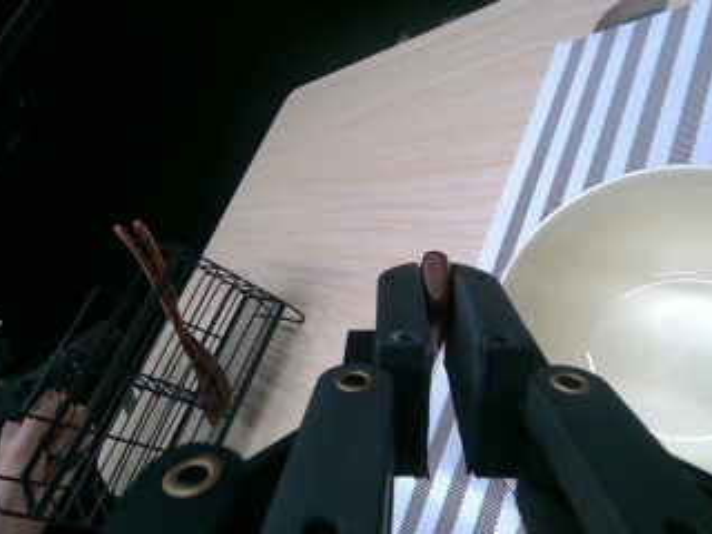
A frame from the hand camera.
Query: Depth of the empty bowl located at (681, 301) from the viewer, in cm? Round it. Return JSON.
Result: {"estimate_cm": 21}
Query: Depth of pixel (239, 23) from the viewer, in cm? Round it. Return JSON.
Result: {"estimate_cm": 121}
Query: Depth of pixel (521, 239) from the viewer, in cm? Round it. Return JSON.
Result: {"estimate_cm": 31}
Query: Depth of pixel (201, 239) from the viewer, in cm? Round it. Return JSON.
Result: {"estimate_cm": 127}
Query: Depth of pixel (503, 417) from the viewer, in cm? Round it. Return JSON.
Result: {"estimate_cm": 7}
Query: Depth of pixel (3, 394) from the viewer, in cm? Round it. Return JSON.
Result: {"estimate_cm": 46}
